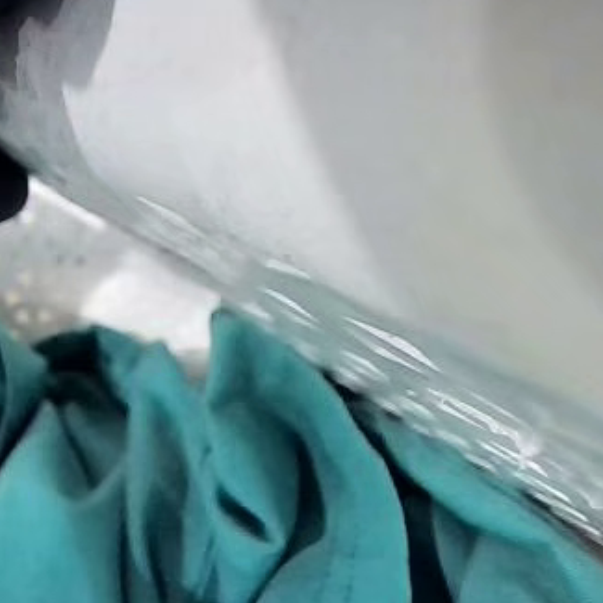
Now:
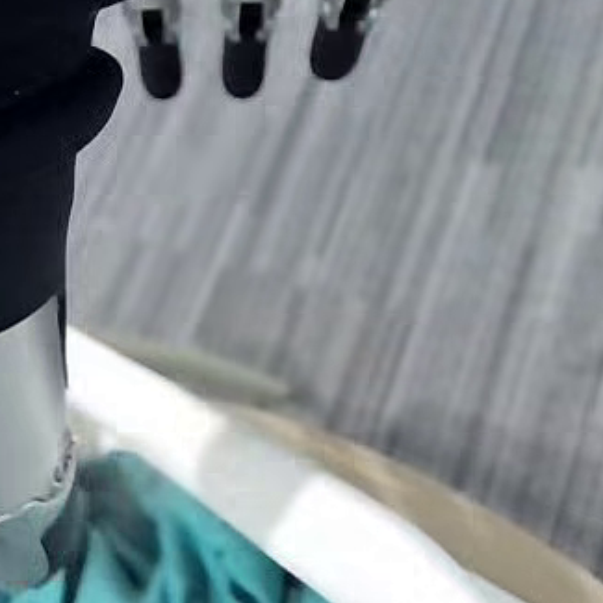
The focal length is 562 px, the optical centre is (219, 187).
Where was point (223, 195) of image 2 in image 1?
hidden
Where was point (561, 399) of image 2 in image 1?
hidden
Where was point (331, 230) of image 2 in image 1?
hidden
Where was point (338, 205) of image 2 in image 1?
hidden
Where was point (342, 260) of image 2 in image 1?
hidden
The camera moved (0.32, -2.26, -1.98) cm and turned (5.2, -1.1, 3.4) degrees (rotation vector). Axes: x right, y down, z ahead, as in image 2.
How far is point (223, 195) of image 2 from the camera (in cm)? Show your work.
In image 1: hidden, so can't triangulate
Depth by eye ≈ 91.1 cm
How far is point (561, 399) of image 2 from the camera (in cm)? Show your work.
In image 1: hidden, so can't triangulate
Depth by eye ≈ 50.7 cm
